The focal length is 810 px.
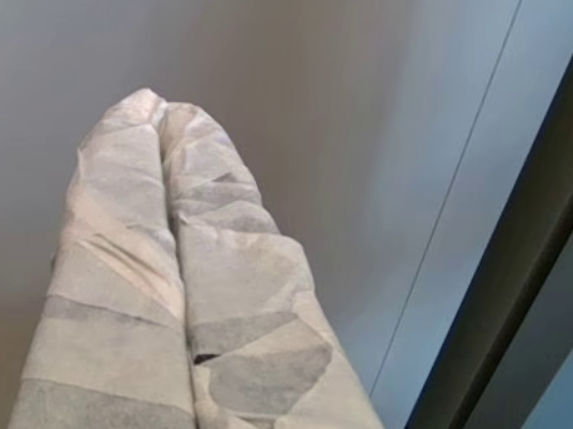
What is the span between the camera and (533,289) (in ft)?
2.585

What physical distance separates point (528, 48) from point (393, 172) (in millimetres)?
117

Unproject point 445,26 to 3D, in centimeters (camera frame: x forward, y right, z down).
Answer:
(52.3, 9.2, -11.4)

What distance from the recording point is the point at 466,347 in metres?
0.855

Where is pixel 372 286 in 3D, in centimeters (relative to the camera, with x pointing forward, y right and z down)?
(70.1, 6.5, 5.8)

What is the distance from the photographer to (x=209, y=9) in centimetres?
41.6

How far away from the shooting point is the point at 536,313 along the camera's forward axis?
0.776 meters

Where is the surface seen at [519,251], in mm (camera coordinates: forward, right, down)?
(758, 189, 30)

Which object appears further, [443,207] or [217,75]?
[443,207]

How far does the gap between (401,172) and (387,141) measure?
3.9cm

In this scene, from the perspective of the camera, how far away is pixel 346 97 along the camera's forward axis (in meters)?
0.520

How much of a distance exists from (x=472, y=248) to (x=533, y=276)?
0.224 feet

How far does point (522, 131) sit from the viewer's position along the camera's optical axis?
2.128 feet

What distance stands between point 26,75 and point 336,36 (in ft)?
0.600

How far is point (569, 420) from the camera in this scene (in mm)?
879

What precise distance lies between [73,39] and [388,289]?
0.408 metres

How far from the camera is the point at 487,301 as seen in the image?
31.79 inches

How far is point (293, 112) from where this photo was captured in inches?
19.94

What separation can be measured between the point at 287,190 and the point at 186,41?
15.9 cm
